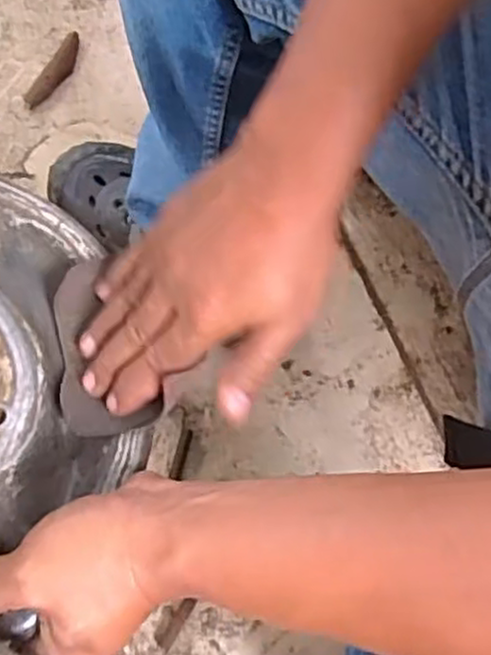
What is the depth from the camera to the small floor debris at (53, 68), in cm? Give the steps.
Edges: (80, 36), (27, 109)
Real span across the line of sight ~ 10.4 cm
Span in the image = sqrt((80 - 27)**2 + (109 - 36)**2) = 90 px
Focal length ~ 730 px
Depth = focal length * real span / span in the image = 730 * 10.4 / 90 = 84.4 cm
